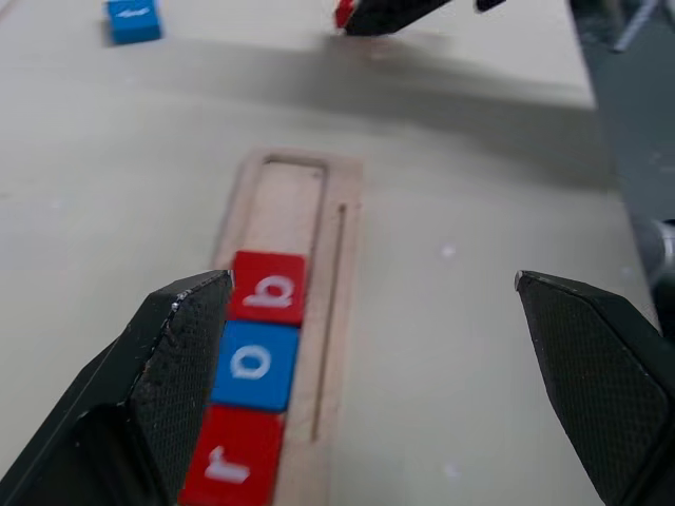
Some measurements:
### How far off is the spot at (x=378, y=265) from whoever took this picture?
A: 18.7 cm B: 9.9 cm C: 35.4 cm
A: 18.7 cm

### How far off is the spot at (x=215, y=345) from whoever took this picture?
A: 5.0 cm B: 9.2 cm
B: 9.2 cm

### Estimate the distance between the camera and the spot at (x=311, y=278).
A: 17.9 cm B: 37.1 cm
A: 17.9 cm

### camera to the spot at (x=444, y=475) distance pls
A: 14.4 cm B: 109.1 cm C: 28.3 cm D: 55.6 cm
A: 14.4 cm

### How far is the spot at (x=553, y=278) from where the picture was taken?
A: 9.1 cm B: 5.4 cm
A: 9.1 cm

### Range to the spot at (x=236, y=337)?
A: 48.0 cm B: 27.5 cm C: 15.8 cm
C: 15.8 cm

